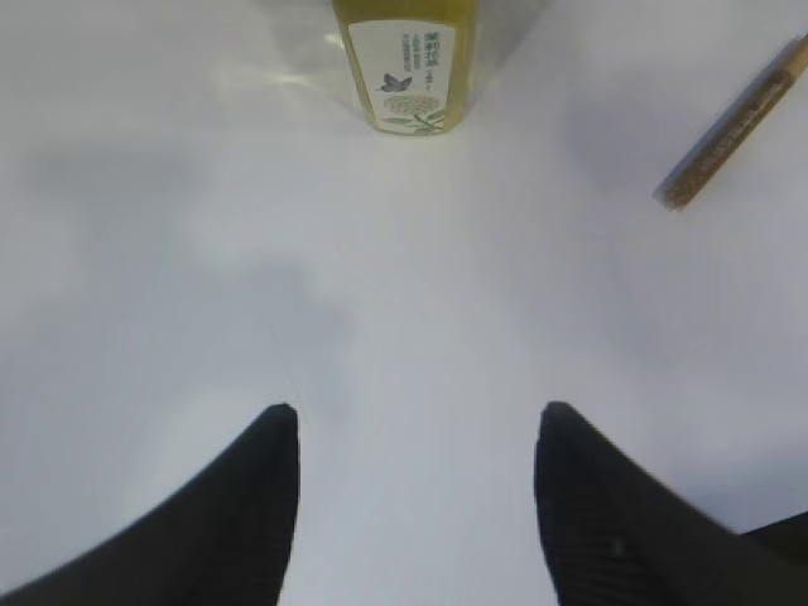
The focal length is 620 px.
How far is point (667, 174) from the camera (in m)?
0.358
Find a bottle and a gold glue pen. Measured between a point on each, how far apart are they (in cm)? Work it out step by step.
Bottle: at (408, 47), depth ≈ 25.9 cm
Gold glue pen: at (697, 171), depth ≈ 34.8 cm
Offset across the image ≈ 16.5 cm
Depth offset = 34.8 - 25.9 = 8.9 cm
Distance = √(offset across the image² + depth offset²) = √(16.5² + 8.9²) = 18.7 cm
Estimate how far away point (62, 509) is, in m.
0.351
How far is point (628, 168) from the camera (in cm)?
36.0
